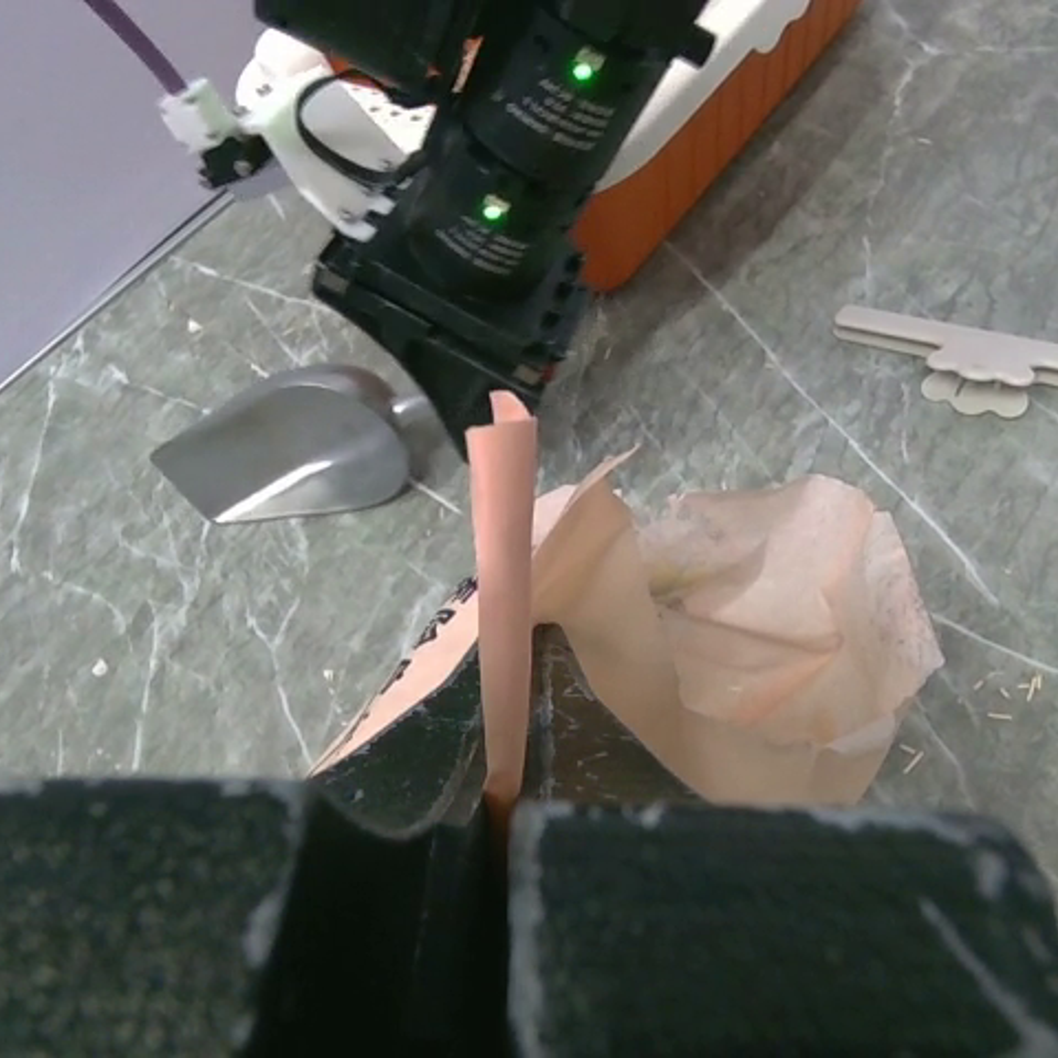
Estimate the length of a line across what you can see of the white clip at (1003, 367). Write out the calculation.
Real size ~ 3.6 cm
Edge pixels: (995, 412), (1010, 336)
Size in pixels = sqrt((1010 - 995)**2 + (412 - 336)**2) = 77 px
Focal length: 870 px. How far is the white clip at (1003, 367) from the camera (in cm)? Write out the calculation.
Depth = focal length * real size / size in pixels = 870 * 3.6 / 77 = 40.7 cm
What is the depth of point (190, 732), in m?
0.412
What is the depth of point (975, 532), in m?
0.359
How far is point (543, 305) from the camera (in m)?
0.338
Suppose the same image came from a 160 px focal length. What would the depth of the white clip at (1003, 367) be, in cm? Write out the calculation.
Depth = focal length * real size / size in pixels = 160 * 3.6 / 77 = 7.5 cm
